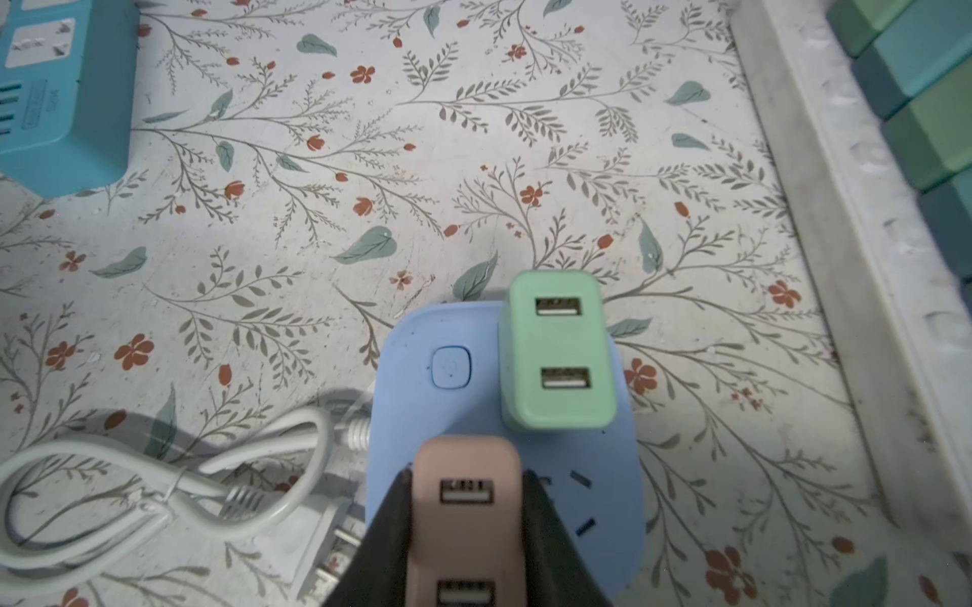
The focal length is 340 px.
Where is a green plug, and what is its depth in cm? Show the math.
Pixel: (558, 390)
Endpoints: (553, 270), (560, 429)
Size in the image = sqrt((560 - 553)**2 + (429 - 270)**2) = 159 px
Real size ~ 3.9 cm
Distance from the camera = focal length * real size / size in the image = 340 * 3.9 / 159 = 8.3 cm
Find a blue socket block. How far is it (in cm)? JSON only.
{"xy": [69, 43], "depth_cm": 19.9}
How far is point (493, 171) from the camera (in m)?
0.203
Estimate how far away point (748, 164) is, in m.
0.204
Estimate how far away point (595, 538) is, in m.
0.112
